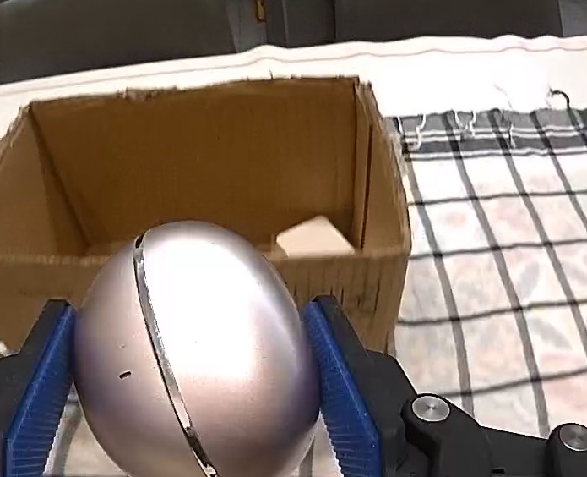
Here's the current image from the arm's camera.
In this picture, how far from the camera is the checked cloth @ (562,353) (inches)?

13 inches

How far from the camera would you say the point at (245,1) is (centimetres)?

260 centimetres

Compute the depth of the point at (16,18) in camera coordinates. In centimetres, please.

63 centimetres

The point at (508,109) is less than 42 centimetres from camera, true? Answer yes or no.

no

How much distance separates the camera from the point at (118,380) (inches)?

4 inches

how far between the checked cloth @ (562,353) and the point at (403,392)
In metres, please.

0.31 metres

